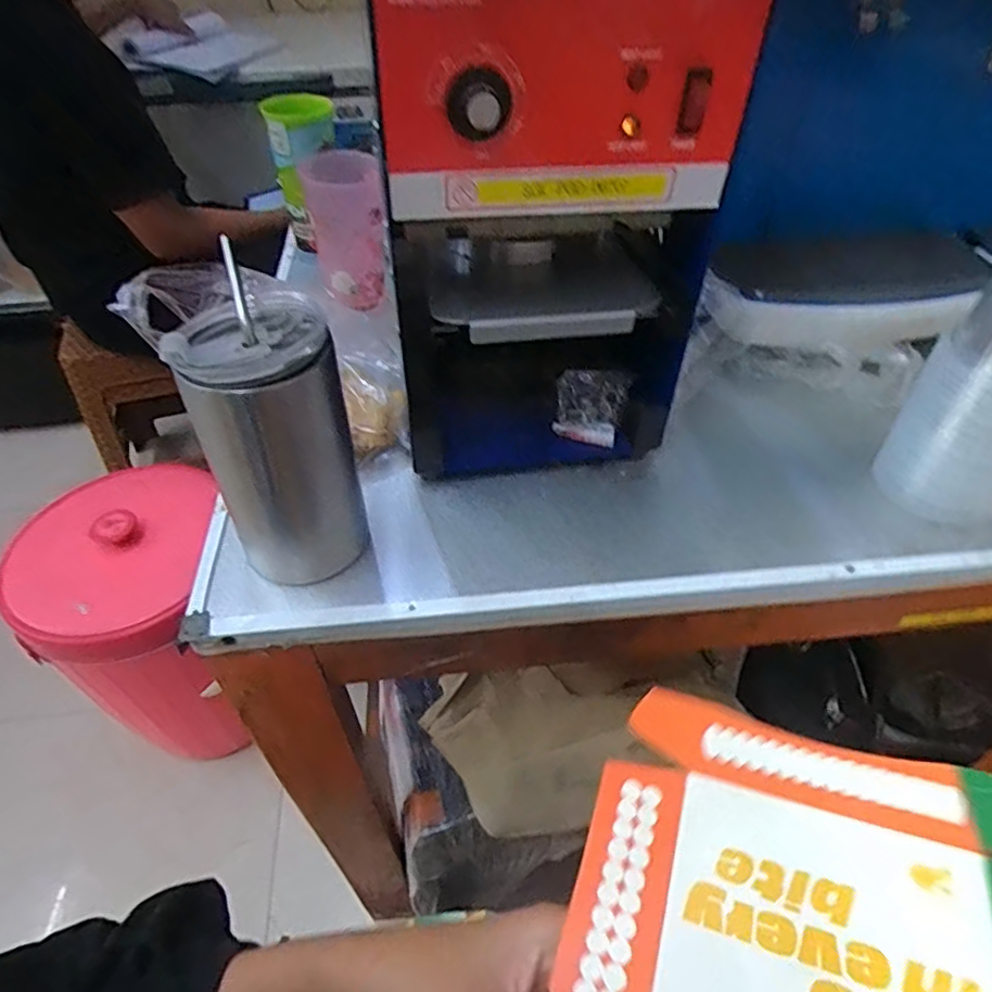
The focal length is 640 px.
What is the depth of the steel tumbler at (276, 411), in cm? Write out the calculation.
Edge pixels: (220, 238), (357, 560)
Real span ≈ 21.9 cm
Span in the image = √((357 - 220)² + (560 - 238)²) = 350 px
Distance from the camera = focal length · real span / span in the image = 640 · 21.9 / 350 = 40.0 cm
